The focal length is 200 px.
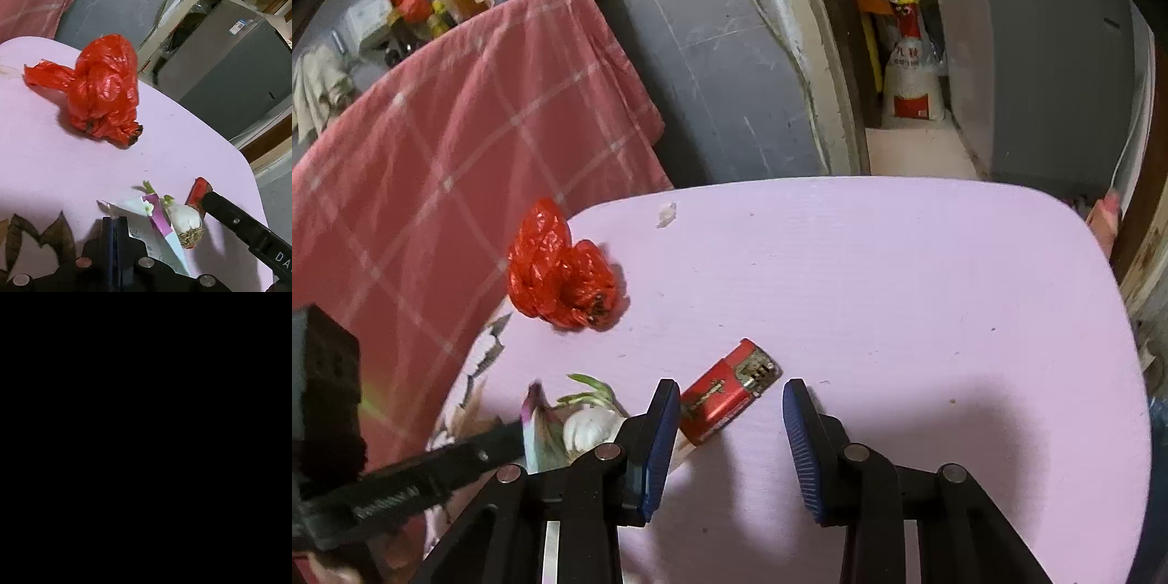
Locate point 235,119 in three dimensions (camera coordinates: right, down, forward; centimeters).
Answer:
(55.3, -17.2, 112.6)

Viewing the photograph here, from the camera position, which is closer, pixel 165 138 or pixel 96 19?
pixel 165 138

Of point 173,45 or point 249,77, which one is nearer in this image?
point 249,77

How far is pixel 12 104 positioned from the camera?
0.15 m

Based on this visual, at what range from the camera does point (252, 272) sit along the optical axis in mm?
217

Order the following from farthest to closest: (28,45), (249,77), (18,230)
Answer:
1. (249,77)
2. (28,45)
3. (18,230)

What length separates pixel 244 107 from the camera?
1.05m

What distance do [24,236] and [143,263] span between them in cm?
8.0

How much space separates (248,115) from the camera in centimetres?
109.2

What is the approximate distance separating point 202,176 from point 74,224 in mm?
180

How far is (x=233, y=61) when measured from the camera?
853 millimetres

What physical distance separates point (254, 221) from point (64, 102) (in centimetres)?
20.1

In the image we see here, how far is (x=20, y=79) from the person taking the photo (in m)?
0.17

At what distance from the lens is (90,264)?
0.07m

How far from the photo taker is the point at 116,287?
2.53 inches

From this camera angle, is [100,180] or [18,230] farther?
[100,180]

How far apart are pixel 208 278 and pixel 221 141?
0.32 metres

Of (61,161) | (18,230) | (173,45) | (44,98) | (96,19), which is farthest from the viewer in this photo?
(173,45)

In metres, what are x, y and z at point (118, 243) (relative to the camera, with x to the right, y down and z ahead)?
(-0.013, 0.049, 0.091)

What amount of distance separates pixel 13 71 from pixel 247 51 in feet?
3.21

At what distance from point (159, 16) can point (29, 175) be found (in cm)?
49.6

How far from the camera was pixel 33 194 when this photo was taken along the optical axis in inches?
4.68

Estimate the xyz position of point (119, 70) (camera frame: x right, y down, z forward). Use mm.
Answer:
(-20, -64, 159)
